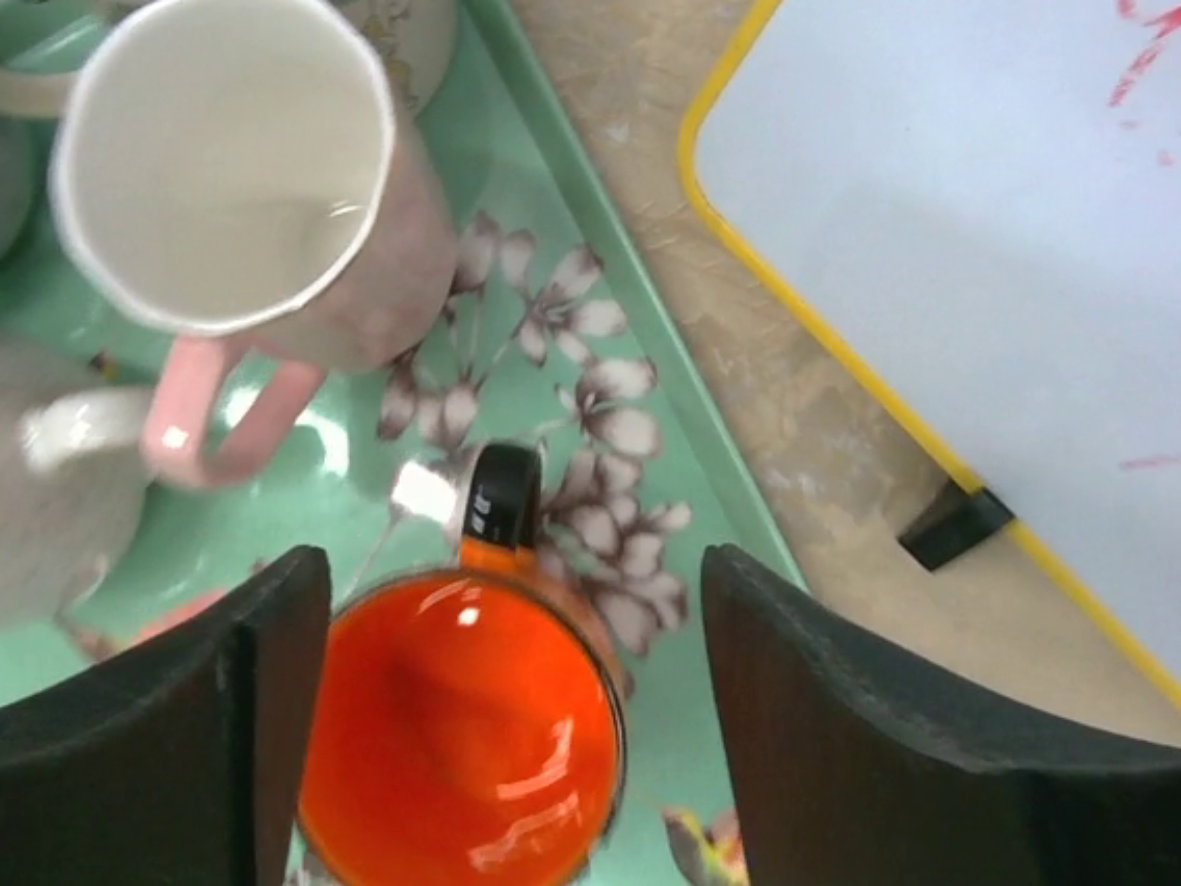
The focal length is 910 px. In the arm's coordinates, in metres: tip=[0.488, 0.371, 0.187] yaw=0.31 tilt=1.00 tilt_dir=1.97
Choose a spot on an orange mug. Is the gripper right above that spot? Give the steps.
Orange mug: at (460, 791)
Where the gripper would land: (583, 559)
Gap right in the picture ~ -0.031 m
Gap up in the picture ~ -0.066 m
Picture right, in the arm's axes = (cos(yaw), sin(yaw)) = (cos(0.31), sin(0.31)) = (0.952, 0.305)
Picture up, in the arm's axes = (-sin(yaw), cos(yaw)) = (-0.305, 0.952)
Move = gap right * picture right + gap up * picture up = -0.031 * (0.952, 0.305) + (-0.066) * (-0.305, 0.952) = (-0.009, -0.072) m
New position = tip + move = (0.488, 0.371) + (-0.009, -0.072) = (0.479, 0.299) m
Length of the move = sqrt((-0.009)**2 + (-0.072)**2) = 0.073 m
Lined up (within 0.02 m)? 0.073 >= 0.02, so no
